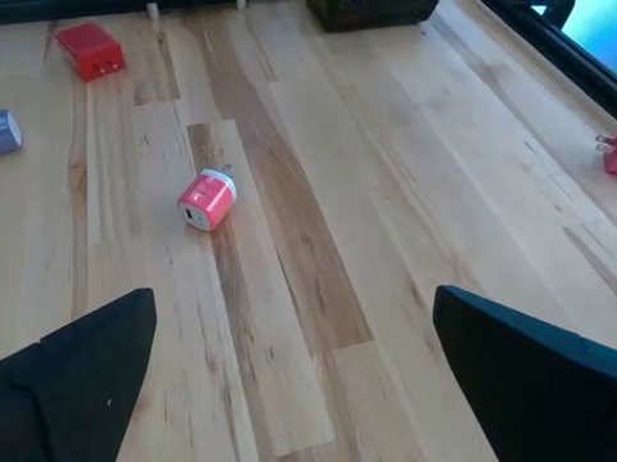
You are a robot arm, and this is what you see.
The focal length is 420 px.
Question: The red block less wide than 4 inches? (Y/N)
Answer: Y

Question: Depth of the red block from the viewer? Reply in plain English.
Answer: In camera coordinates, the red block has a depth of 15.7 inches.

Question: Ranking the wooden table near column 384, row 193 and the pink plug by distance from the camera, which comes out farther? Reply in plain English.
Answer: Comparing the pink plug and the wooden table, the more distant object is the wooden table.

